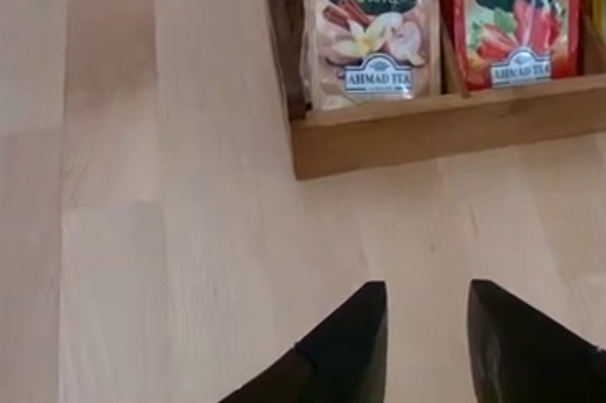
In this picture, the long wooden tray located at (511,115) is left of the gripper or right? It's right for the long wooden tray located at (511,115).
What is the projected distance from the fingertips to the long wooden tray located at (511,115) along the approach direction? Approx. 173 mm.
